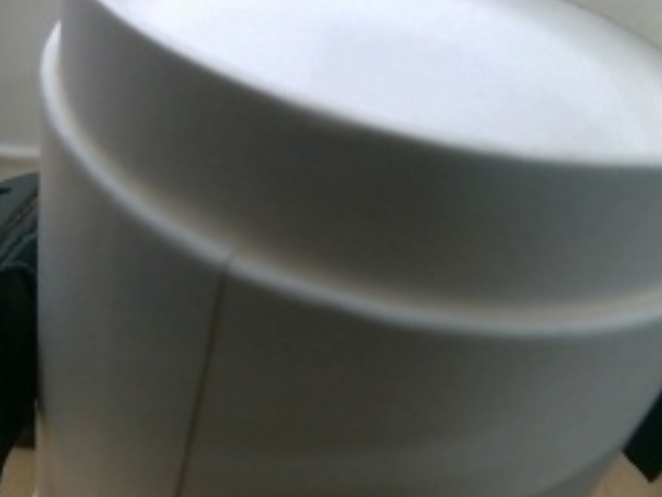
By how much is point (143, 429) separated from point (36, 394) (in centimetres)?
2.9

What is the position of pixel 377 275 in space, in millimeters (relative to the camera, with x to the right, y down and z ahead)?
(3, 2, 48)

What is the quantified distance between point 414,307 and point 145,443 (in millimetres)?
32

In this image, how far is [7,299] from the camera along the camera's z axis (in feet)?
0.25

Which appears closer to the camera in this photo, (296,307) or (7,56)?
(296,307)

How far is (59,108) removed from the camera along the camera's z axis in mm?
54

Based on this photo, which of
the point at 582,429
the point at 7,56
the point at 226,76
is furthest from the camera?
the point at 7,56

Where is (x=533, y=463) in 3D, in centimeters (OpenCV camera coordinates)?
(1.9, 2.1, 6.4)

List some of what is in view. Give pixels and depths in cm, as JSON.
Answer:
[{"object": "cup", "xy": [400, 235], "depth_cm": 4.6}]

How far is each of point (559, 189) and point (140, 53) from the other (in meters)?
0.03

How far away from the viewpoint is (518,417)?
58 mm

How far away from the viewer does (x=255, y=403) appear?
0.06 metres

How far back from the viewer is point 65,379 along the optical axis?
0.07m

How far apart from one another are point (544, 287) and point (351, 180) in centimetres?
1.8

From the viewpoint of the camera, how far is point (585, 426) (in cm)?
6.3

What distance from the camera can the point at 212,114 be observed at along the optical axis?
44 millimetres

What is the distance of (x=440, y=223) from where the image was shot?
0.148ft
